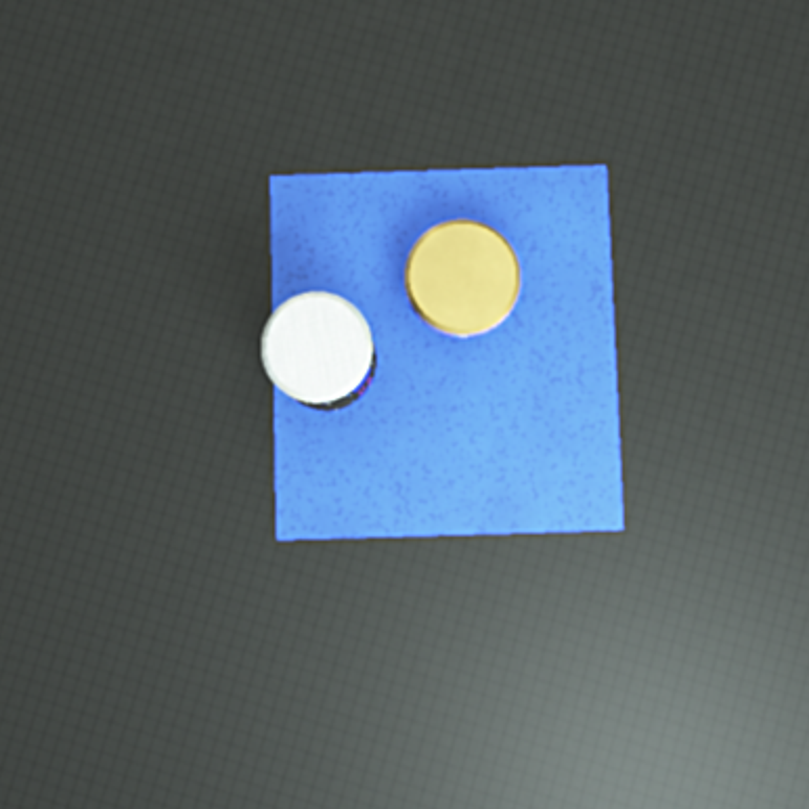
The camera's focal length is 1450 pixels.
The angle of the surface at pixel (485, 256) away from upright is 90 degrees.
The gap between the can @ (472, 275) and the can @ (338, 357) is 1.4 inches.
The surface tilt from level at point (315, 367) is 0 degrees.
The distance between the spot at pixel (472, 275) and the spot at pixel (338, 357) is 5.4 inches.
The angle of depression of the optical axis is 86 degrees.
